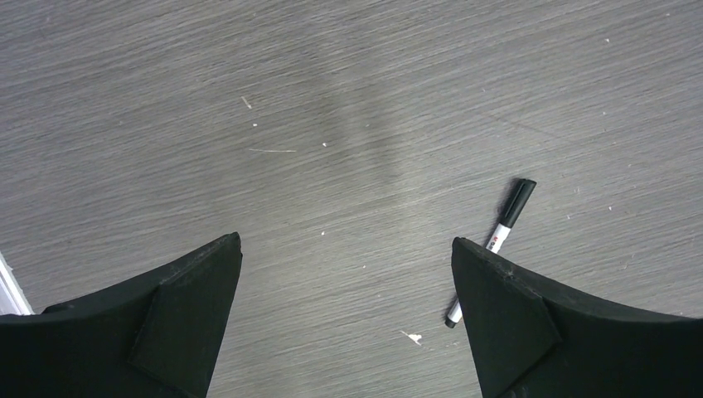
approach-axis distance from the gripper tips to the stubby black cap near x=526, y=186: 4.2 inches
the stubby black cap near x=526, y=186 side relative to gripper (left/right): right
